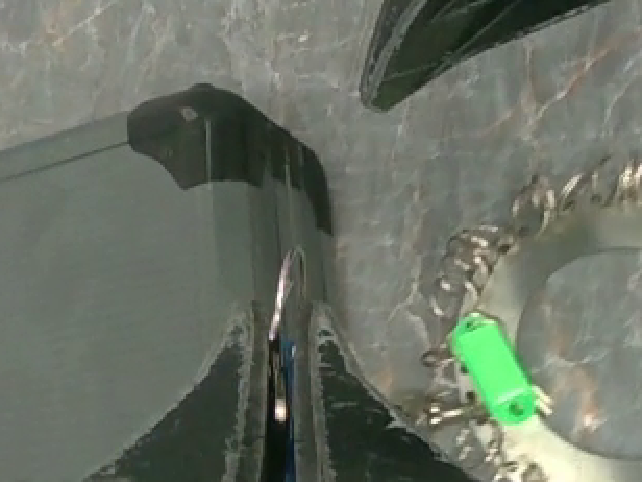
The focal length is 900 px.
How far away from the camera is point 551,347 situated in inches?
15.22

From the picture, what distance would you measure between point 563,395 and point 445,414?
51 millimetres

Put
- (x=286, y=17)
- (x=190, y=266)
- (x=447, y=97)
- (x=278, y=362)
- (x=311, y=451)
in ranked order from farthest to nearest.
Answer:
(x=286, y=17), (x=447, y=97), (x=190, y=266), (x=278, y=362), (x=311, y=451)

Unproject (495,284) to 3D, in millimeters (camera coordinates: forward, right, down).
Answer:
(402, 77, 19)

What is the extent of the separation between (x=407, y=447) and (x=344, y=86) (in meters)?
0.375

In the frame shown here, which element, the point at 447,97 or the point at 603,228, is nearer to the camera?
the point at 603,228

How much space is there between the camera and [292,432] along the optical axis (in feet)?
0.312

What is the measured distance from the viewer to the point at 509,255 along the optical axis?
0.401 metres

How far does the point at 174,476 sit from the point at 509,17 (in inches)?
7.48

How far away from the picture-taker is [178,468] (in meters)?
0.084

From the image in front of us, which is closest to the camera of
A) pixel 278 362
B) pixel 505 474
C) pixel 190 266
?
pixel 278 362

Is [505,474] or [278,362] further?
[505,474]

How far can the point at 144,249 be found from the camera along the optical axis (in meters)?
0.358

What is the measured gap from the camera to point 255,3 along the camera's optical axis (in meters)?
0.485

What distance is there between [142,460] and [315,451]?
0.017 meters

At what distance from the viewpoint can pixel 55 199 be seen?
386 millimetres

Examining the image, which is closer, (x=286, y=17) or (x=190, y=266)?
(x=190, y=266)

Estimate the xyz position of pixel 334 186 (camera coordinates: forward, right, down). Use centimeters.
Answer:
(44.3, 0.6, -2.7)

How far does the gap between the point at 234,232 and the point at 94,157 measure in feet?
0.257

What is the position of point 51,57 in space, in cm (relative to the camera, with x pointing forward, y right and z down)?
(53.9, -16.4, -11.2)

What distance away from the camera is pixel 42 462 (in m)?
0.353

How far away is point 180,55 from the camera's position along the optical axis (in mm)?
499

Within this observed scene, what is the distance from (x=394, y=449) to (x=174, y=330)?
0.262 metres
